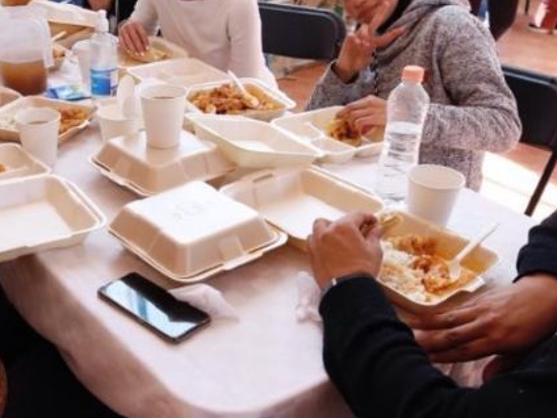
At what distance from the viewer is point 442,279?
1087 mm

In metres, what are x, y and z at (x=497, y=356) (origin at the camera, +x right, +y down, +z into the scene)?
(0.35, 0.23, 1.03)

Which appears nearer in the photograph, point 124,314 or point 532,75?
point 124,314

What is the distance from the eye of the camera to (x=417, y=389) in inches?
31.2

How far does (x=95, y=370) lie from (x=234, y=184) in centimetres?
44

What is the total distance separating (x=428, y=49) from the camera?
5.75ft

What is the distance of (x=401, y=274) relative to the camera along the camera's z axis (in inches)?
43.6

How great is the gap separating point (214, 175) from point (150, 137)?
0.16 meters

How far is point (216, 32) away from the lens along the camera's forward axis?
2472 millimetres

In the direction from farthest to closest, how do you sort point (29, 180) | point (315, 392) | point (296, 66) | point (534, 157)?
point (296, 66), point (534, 157), point (29, 180), point (315, 392)

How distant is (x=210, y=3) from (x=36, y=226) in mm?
1443

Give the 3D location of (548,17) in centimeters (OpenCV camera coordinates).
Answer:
(150, -106, 354)

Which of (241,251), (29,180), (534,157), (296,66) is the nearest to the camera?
(241,251)

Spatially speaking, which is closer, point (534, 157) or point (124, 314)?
point (124, 314)

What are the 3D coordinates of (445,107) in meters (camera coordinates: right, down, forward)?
(0.42, -0.25, 1.60)

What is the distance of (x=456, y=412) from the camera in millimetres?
757

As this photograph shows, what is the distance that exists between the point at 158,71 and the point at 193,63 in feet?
0.41

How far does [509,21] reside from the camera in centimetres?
375

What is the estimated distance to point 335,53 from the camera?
2.56 meters

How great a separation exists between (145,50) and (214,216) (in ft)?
4.30

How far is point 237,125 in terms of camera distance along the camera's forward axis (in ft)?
5.14

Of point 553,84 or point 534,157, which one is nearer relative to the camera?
point 553,84

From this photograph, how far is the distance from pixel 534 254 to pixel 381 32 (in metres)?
0.97
